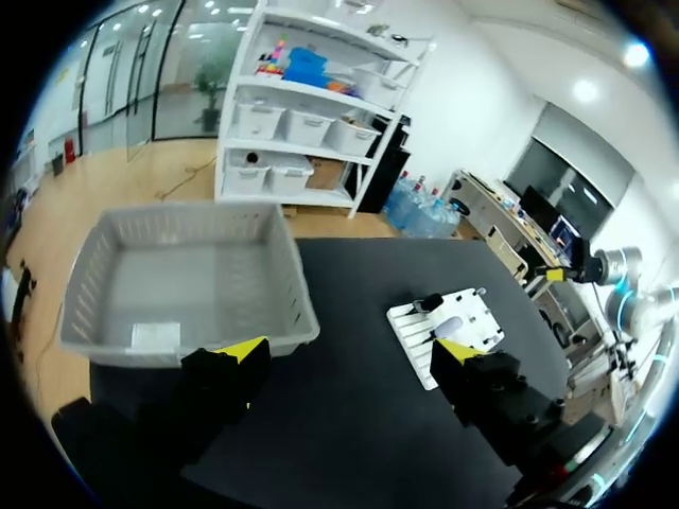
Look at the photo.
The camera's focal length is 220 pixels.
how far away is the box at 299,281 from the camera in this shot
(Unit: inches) Depth: 10.1 inches.
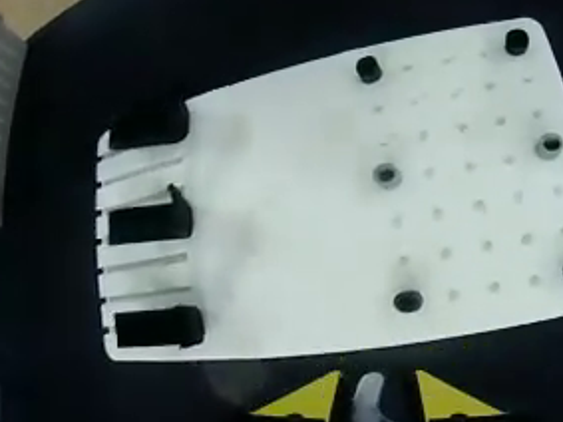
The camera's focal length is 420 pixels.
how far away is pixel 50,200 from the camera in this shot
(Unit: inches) Depth: 12.5 inches.
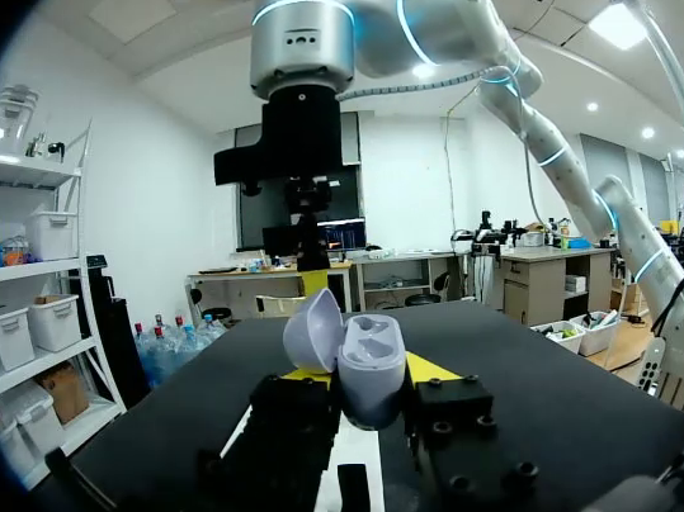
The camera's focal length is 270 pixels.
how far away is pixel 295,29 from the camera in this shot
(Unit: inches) Depth: 6.0 inches.
